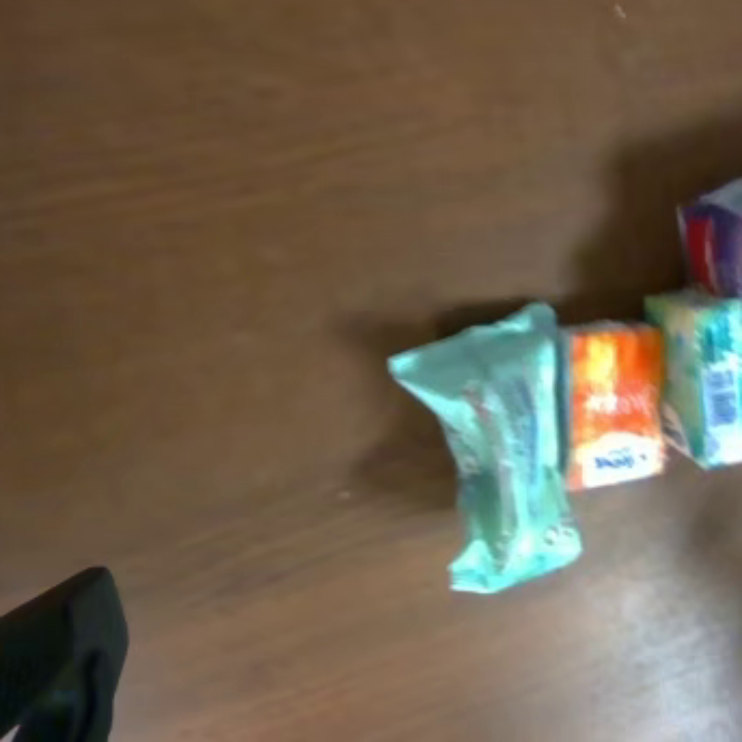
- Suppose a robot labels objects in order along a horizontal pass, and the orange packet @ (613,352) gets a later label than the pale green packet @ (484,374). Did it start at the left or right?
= left
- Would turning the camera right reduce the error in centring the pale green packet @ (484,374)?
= yes
